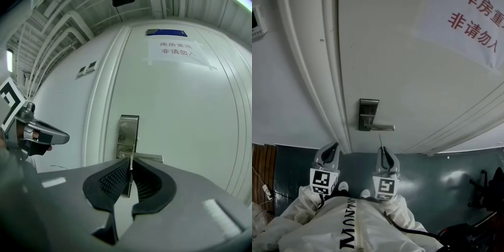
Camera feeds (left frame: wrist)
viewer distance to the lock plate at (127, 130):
25.4 cm
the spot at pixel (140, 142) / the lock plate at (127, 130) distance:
6.0 cm
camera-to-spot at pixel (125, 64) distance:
30.0 cm
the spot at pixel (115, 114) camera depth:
28.6 cm
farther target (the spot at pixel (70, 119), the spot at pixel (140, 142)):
the spot at pixel (70, 119)
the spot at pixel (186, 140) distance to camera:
18.7 cm
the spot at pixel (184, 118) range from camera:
19.5 cm
